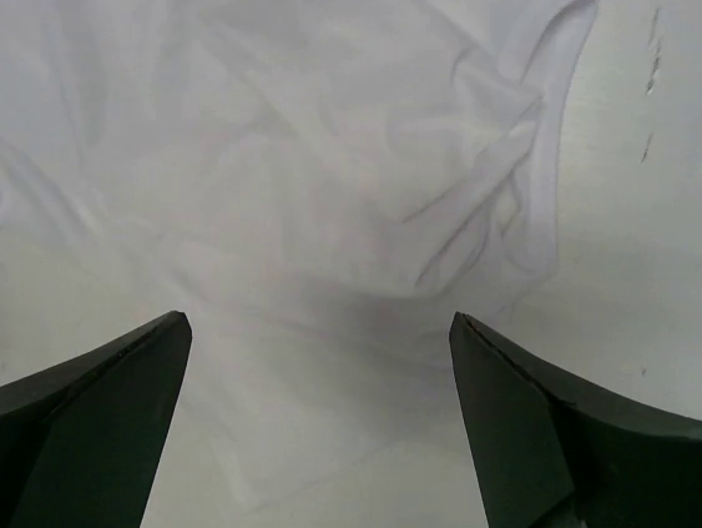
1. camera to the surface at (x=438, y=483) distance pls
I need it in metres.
It's roughly 0.296 m from the lens.
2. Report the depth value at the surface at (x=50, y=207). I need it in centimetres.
It's roughly 31.3 cm from the lens.
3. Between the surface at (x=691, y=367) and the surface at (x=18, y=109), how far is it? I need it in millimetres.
roughly 419 mm
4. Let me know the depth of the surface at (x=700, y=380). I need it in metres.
It's about 0.252 m away.
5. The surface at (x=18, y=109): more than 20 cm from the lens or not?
Yes.
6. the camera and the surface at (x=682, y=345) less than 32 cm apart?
Yes.
